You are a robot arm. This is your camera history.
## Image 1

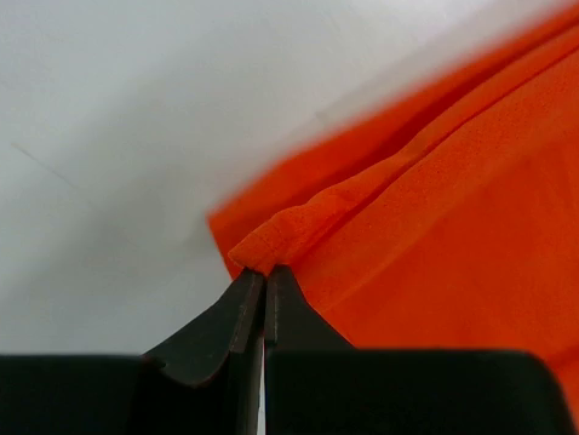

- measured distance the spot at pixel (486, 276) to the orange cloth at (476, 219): 3 cm
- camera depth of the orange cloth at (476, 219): 19 cm
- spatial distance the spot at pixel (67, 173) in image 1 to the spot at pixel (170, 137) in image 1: 5 cm
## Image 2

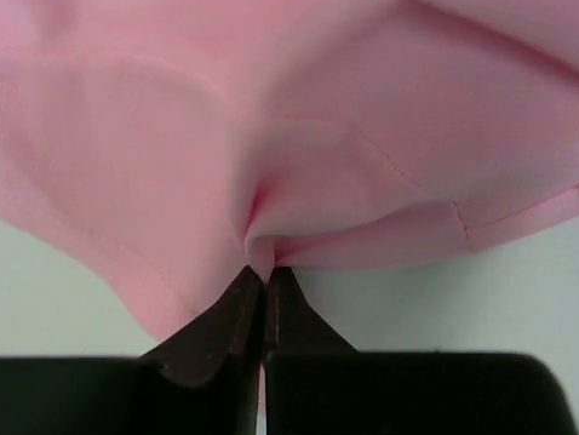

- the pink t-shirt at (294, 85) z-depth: 12 cm
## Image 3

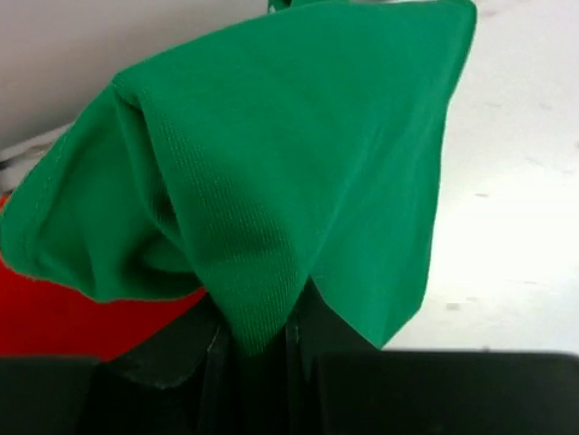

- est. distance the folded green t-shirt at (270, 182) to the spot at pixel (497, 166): 35 cm
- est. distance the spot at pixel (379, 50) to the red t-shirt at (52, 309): 28 cm
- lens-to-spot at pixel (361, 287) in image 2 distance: 15 cm
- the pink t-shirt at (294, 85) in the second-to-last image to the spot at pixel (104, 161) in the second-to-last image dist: 7 cm
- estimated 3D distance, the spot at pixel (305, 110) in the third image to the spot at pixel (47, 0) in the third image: 25 cm
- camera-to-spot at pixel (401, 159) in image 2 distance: 12 cm
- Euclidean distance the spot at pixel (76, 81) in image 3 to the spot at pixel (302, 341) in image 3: 37 cm
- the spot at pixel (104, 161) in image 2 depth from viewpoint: 15 cm
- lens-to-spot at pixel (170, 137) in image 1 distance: 19 cm
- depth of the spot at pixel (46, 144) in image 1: 19 cm
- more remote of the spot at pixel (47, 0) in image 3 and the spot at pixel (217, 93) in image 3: the spot at pixel (47, 0) in image 3
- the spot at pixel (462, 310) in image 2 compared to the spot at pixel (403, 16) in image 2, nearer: the spot at pixel (403, 16) in image 2
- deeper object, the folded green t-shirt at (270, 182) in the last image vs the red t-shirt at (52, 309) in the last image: the red t-shirt
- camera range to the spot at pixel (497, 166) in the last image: 41 cm
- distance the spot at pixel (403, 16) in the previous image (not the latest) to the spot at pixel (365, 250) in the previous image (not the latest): 6 cm
